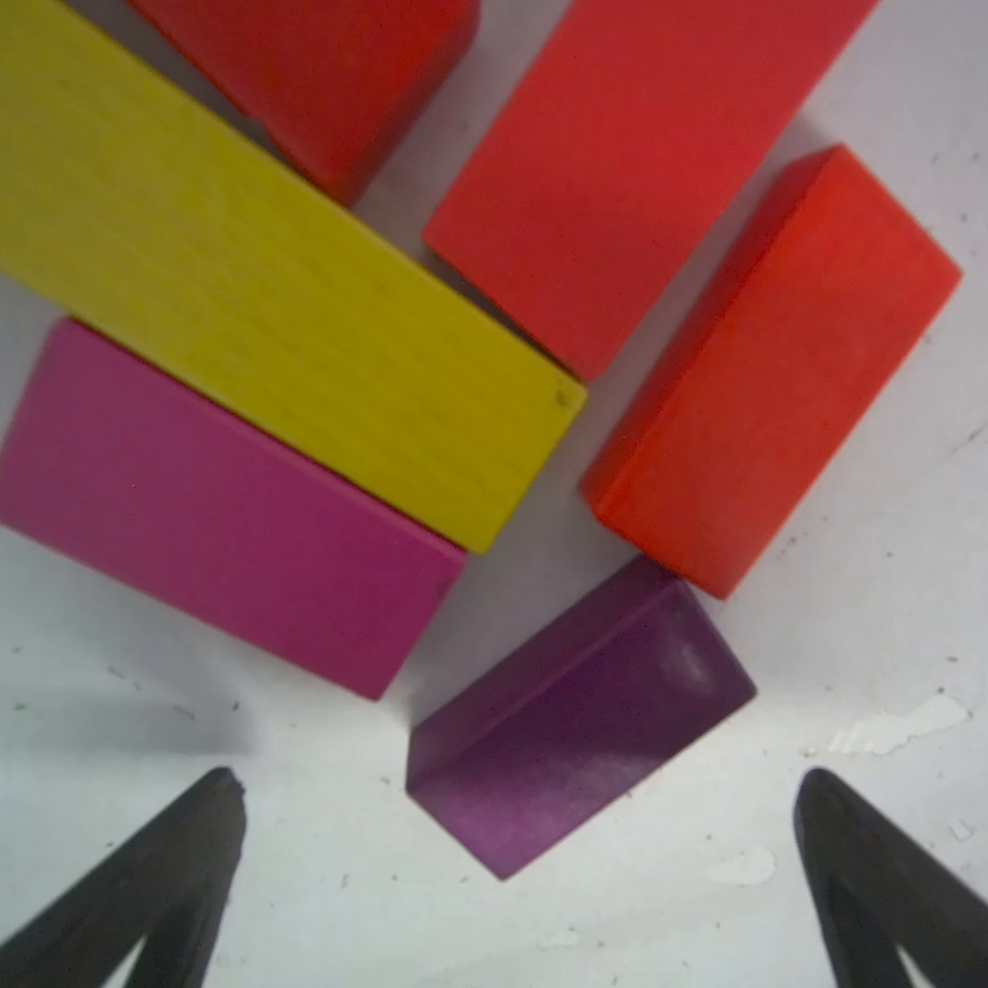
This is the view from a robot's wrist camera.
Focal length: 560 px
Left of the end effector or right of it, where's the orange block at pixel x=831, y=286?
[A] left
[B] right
[B]
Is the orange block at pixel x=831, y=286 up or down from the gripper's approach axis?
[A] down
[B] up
[B]
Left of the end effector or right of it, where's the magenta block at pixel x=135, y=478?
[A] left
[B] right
[A]
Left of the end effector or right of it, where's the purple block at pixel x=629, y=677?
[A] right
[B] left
[A]
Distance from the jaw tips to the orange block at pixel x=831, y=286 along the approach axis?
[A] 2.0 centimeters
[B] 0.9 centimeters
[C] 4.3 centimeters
[A]
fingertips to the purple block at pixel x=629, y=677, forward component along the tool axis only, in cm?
0.7 centimeters
